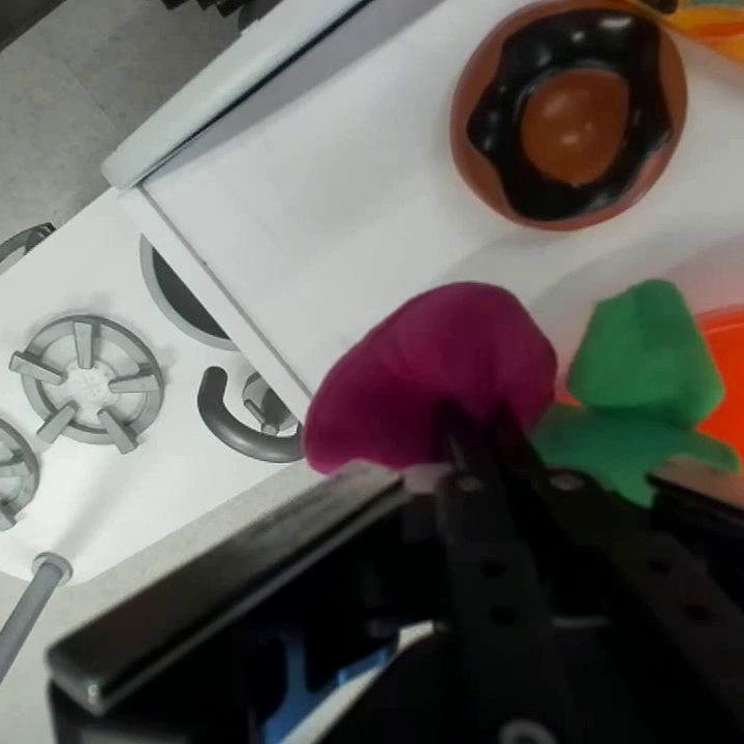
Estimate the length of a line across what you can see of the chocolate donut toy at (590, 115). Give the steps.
Physical size ≈ 6.0 cm
Edges: (451, 115), (685, 115)
Apparent size = 685 - 451 = 234 px
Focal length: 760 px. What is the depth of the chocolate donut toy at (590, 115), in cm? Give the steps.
Depth = focal length · physical size / apparent size = 760 · 6.0 / 234 = 19.5 cm
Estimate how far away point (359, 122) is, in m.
0.222
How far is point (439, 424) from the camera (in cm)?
16.3
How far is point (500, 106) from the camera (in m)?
0.196
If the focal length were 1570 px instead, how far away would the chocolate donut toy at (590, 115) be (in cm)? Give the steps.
Depth = focal length · physical size / apparent size = 1570 · 6.0 / 234 = 40.3 cm
